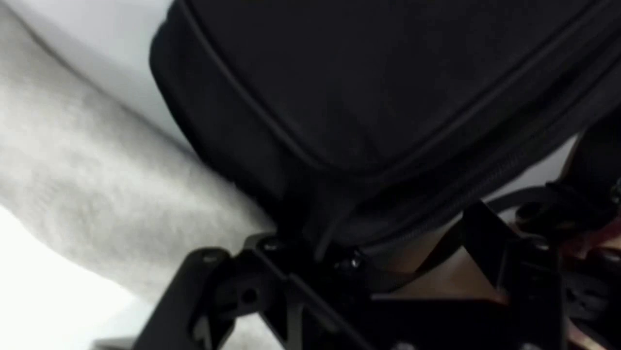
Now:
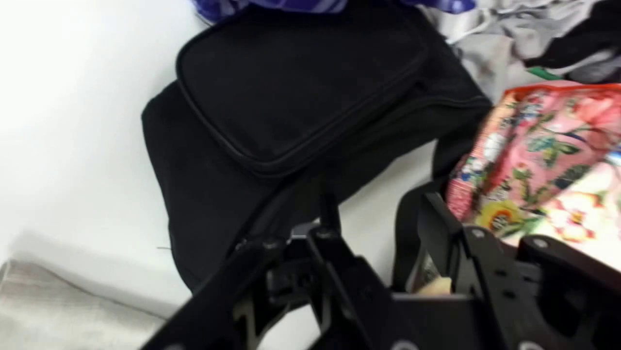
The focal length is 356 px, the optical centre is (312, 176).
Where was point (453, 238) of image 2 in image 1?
on the gripper
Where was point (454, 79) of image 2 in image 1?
out of view
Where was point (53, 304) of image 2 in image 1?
[12, 89]
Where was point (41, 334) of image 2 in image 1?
[1, 146]
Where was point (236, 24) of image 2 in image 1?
out of view
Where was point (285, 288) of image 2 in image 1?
on the gripper
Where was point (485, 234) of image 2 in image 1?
on the gripper
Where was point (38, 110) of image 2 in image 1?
out of view
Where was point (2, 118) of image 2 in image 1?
out of view
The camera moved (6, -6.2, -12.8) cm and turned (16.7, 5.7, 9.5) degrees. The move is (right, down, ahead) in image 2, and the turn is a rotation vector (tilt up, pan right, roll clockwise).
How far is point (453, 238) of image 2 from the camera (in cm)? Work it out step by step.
Same point in image 1: it moves with the camera, so can't triangulate
Estimated depth ~ 13.1 cm
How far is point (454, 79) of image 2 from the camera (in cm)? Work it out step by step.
Same point in image 1: out of view, so can't triangulate
Estimated depth ~ 28.0 cm
